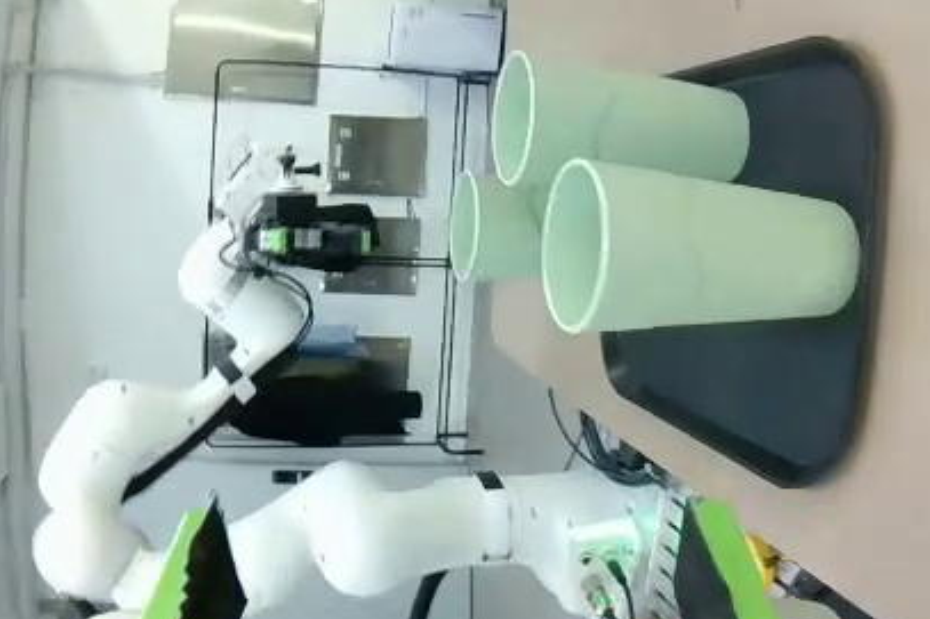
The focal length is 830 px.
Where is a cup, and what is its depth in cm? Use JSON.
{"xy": [645, 247], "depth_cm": 37.2}
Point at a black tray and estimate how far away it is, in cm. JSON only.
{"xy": [771, 394], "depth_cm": 48.5}
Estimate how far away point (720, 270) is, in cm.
38.7
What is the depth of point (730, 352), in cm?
53.8
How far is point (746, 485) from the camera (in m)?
0.511
